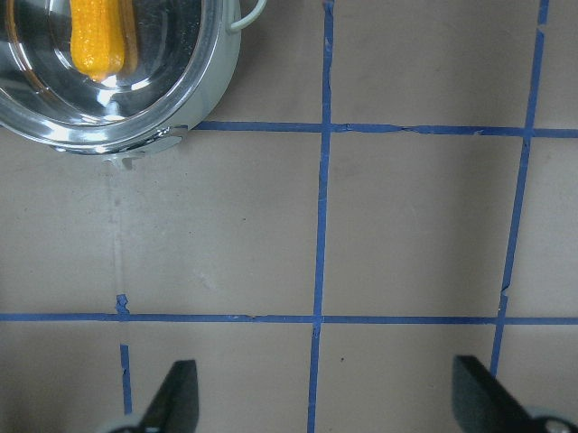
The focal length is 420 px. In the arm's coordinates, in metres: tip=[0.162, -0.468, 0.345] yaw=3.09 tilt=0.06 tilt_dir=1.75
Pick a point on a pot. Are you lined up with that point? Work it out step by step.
Pot: at (37, 32)
Going straight down, the gripper lands at: (297, 220)
Offset right in the image ≈ -0.251 m
Offset up in the image ≈ 0.202 m
Image right, in the arm's axes = (cos(yaw), sin(yaw)) = (cos(3.09), sin(3.09)) = (-0.999, 0.052)
Image up, in the arm's axes = (-sin(yaw), cos(yaw)) = (-0.052, -0.999)
Move = offset right × image right + offset up × image up = -0.251 × (-0.999, 0.052) + 0.202 × (-0.052, -0.999) = (0.240, -0.215) m
Target = tip + move = (0.162, -0.468) + (0.240, -0.215) = (0.402, -0.683) m
Distance to move = √(0.240² + (-0.215)²) = 0.322 m
Lined up (within 0.02 m)? 0.322 ≥ 0.02, so no
